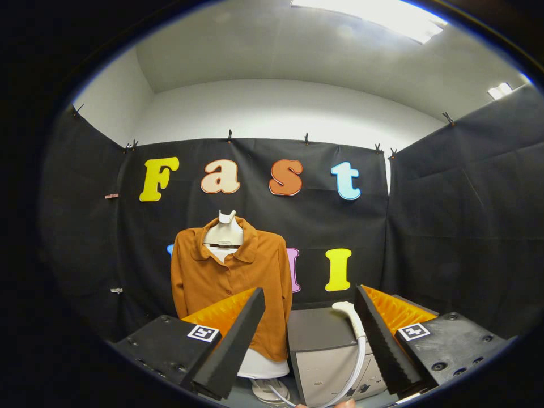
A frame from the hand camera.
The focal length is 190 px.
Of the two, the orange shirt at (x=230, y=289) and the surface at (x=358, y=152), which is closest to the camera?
orange shirt at (x=230, y=289)

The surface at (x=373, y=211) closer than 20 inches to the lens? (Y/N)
N

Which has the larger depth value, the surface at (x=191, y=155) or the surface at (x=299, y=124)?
surface at (x=299, y=124)

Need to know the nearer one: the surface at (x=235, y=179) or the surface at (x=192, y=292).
surface at (x=192, y=292)

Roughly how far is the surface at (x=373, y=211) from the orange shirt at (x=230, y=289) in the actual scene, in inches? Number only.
38.6

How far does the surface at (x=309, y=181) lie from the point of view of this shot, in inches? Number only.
42.3

